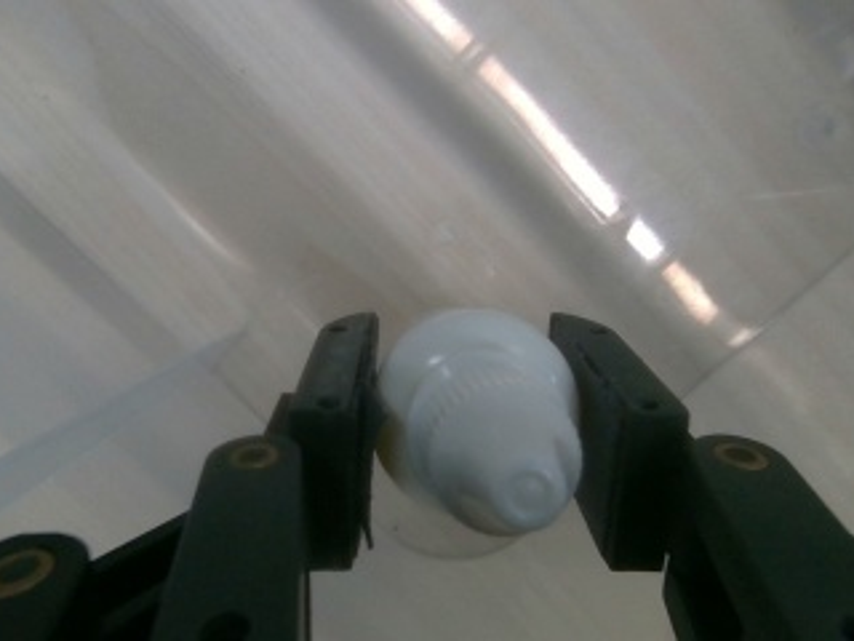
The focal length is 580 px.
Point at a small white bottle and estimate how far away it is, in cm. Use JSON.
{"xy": [479, 417], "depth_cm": 7.2}
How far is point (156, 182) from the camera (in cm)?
14.7
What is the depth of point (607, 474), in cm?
7.7
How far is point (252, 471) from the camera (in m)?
0.067
